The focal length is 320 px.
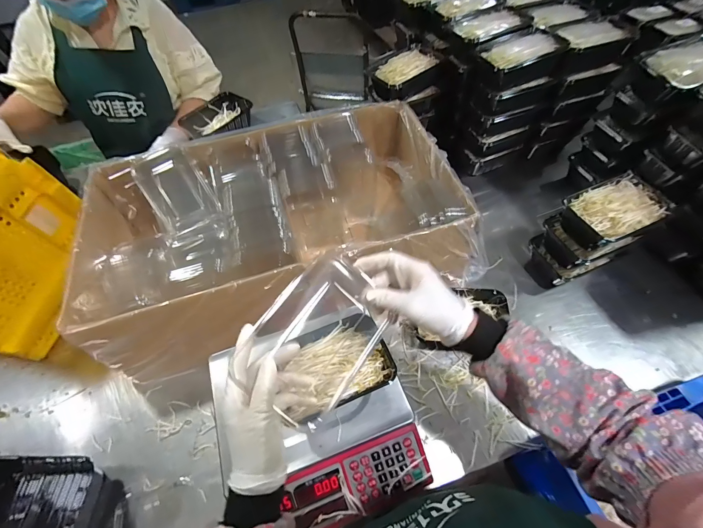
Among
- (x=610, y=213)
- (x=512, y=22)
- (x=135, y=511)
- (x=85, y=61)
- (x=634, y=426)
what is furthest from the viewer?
(x=85, y=61)

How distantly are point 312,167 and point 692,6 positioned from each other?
5.071ft

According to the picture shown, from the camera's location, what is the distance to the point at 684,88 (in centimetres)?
61.4

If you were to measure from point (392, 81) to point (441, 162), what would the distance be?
271mm

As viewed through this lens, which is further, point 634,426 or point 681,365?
point 681,365

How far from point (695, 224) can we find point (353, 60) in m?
1.86

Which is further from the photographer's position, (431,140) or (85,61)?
(85,61)

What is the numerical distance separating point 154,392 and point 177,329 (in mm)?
159

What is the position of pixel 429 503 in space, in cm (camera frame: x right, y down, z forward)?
(8.6, 26.4, 35.5)

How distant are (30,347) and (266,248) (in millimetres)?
526

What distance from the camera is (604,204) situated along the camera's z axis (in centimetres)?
61.7

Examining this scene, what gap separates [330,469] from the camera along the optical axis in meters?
0.49

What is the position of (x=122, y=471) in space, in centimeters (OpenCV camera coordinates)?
(-39.9, 36.1, 56.4)

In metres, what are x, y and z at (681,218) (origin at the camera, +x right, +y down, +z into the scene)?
(0.727, -0.101, 0.711)

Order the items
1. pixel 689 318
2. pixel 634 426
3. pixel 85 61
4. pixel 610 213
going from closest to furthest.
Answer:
pixel 634 426, pixel 610 213, pixel 689 318, pixel 85 61

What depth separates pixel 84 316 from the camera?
535mm

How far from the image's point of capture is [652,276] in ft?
2.48

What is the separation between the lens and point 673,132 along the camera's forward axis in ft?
2.14

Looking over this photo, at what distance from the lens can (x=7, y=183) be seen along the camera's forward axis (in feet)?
1.88

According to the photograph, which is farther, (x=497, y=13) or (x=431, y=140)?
(x=497, y=13)

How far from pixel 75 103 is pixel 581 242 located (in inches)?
54.55

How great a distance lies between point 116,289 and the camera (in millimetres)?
678

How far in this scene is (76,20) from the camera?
829mm
